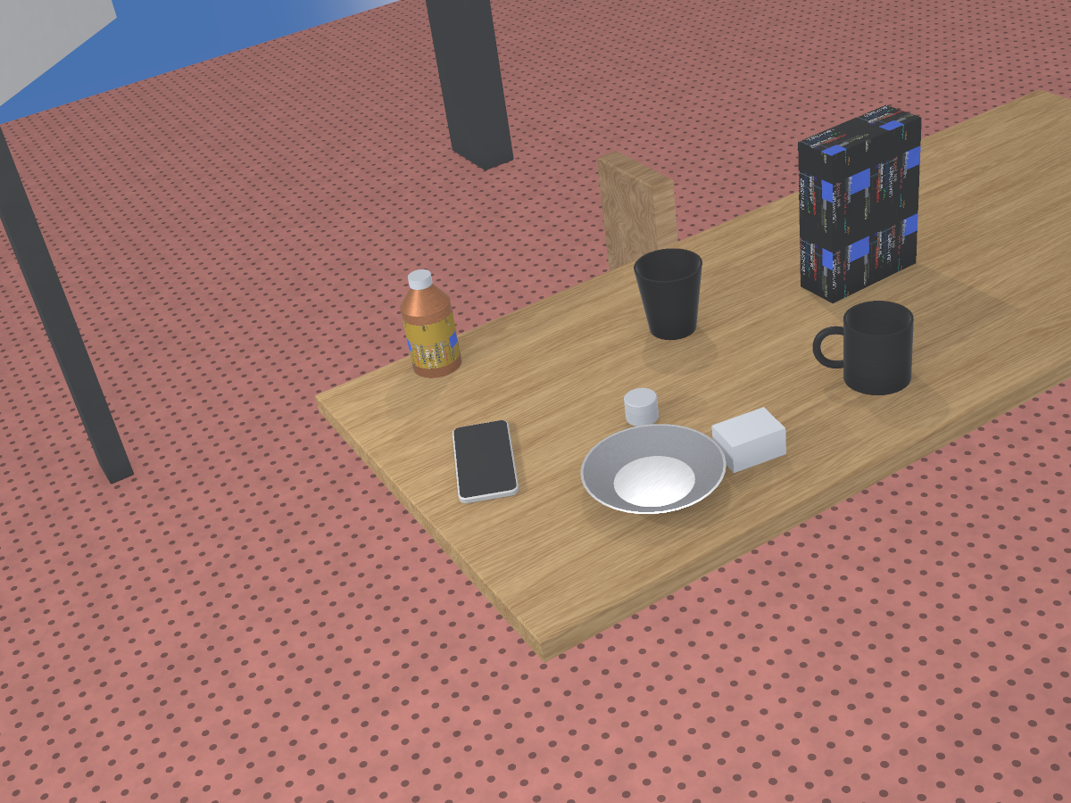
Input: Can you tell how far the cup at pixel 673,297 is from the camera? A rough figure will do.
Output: 1.7m.
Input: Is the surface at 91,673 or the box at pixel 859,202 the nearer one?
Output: The box at pixel 859,202.
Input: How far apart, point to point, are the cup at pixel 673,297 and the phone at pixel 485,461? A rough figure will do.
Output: 0.3m.
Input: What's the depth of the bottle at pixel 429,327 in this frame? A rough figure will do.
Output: 1.7m.
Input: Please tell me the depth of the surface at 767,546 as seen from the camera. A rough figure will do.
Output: 2.8m.
